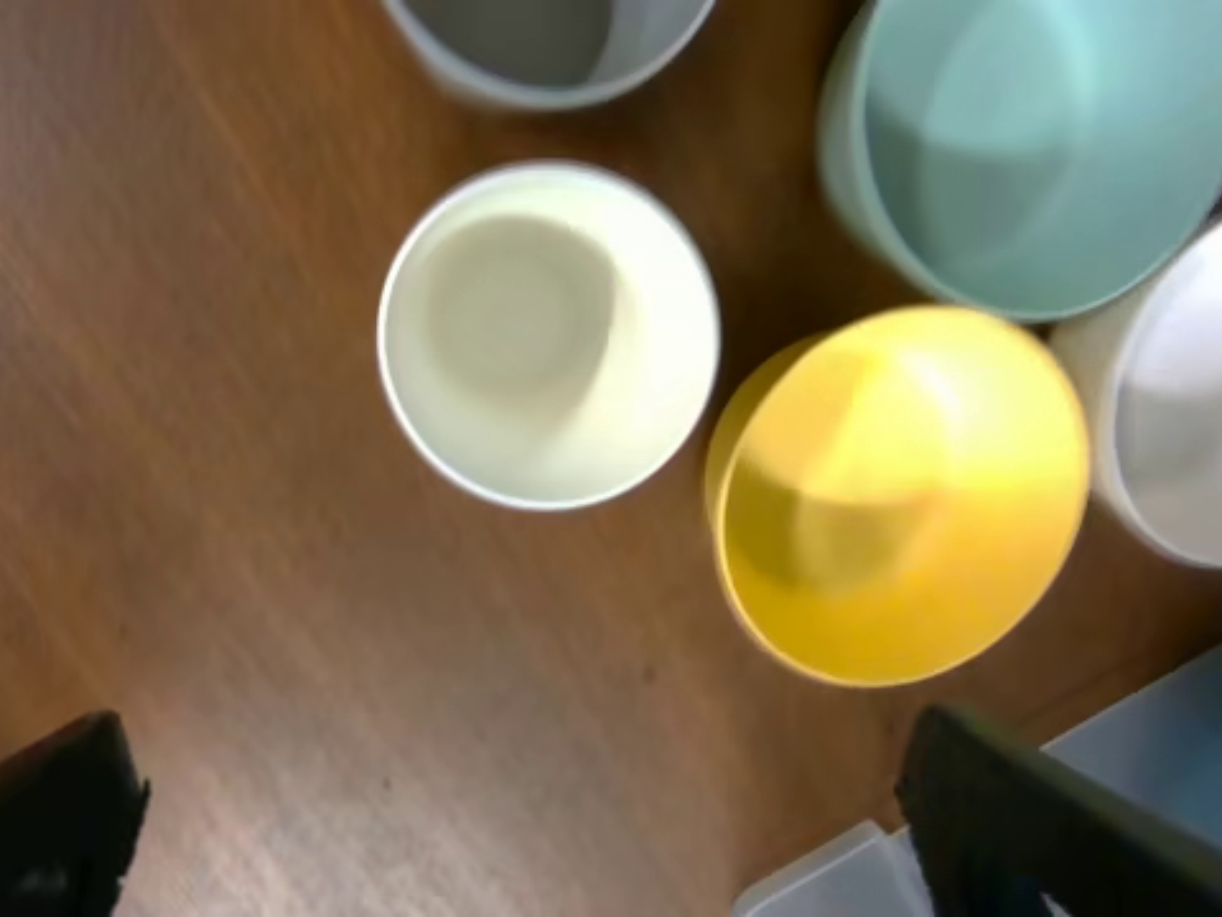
Seen by the camera, which item is not farther right, the white cup seen at 546,296 or the mint cup seen at 1039,118?
the white cup
To shift a digital zoom from framing the mint cup seen at 1039,118 to framing the white cup seen at 546,296, which horizontal direction must the view pan in the image, left or right?
left
